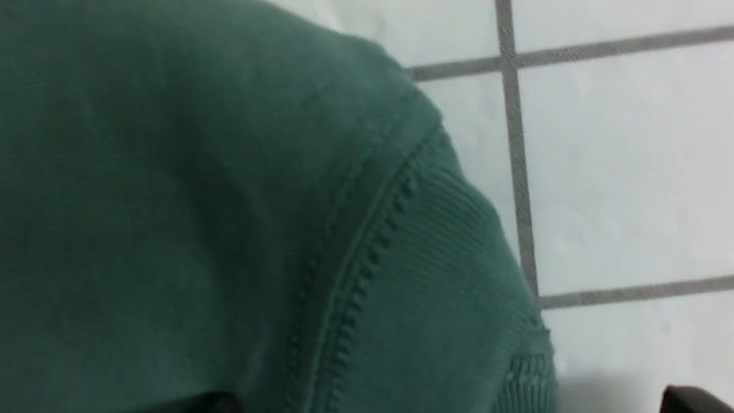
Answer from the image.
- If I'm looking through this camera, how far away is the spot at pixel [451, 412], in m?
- The depth is 0.117 m.
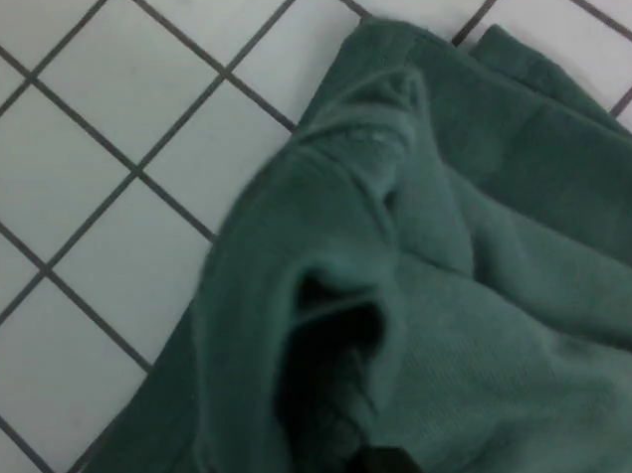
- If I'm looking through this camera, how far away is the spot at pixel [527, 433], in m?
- The depth is 0.229 m.
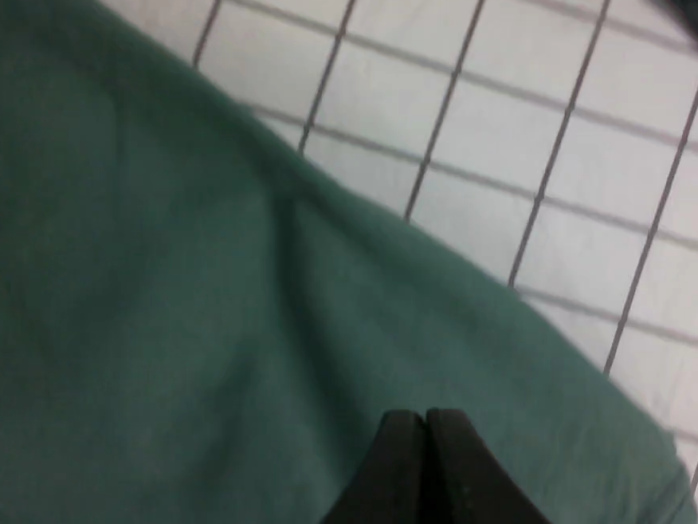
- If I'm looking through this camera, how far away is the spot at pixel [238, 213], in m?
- The depth is 0.280 m.
